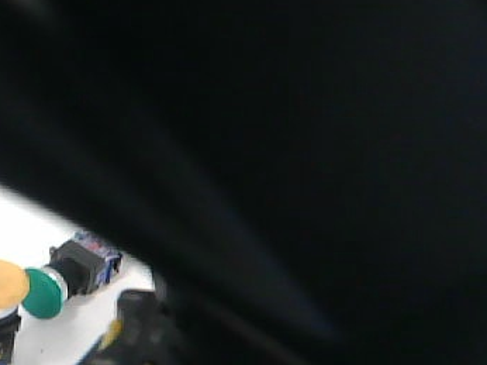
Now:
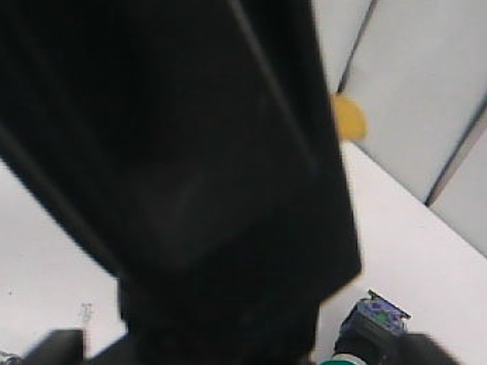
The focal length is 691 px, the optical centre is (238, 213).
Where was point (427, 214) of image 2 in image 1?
hidden
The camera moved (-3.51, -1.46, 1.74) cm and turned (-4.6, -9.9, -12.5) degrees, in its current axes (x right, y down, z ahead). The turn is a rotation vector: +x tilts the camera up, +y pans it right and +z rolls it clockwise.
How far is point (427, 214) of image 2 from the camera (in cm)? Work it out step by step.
In image 1: hidden, so can't triangulate
Estimated depth ≈ 58.7 cm
